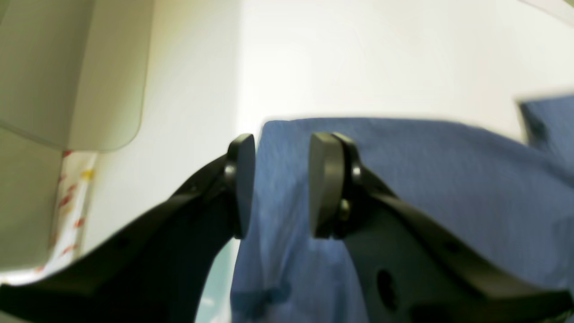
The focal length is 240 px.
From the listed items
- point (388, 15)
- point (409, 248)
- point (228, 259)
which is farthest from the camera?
point (388, 15)

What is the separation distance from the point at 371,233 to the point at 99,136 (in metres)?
0.270

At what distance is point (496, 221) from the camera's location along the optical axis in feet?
0.860

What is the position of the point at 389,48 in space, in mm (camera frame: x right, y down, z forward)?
(123, -146, 307)

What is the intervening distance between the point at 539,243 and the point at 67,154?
492 mm

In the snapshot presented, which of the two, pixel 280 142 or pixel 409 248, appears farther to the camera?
pixel 280 142

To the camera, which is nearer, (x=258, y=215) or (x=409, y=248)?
(x=409, y=248)

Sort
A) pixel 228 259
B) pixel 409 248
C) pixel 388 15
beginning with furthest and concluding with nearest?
pixel 388 15 > pixel 228 259 > pixel 409 248

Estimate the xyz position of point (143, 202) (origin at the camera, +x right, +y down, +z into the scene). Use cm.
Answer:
(-14.1, 3.6, 23.1)

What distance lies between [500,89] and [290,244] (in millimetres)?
331

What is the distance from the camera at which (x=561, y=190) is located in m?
0.274

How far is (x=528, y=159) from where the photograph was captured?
280mm

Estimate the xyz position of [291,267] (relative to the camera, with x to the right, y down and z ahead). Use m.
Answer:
(0.000, 0.098, 0.232)

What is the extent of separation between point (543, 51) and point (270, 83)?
38.8 centimetres

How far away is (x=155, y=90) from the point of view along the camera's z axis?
25.8cm

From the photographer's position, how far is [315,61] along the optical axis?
0.957 feet

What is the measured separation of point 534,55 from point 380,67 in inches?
9.14

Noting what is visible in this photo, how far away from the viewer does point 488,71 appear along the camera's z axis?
31.6 centimetres

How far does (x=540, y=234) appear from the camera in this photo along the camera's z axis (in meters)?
0.260

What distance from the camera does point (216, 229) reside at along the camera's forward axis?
3.51 inches

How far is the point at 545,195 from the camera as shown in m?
0.272

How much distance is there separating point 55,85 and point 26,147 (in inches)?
2.46
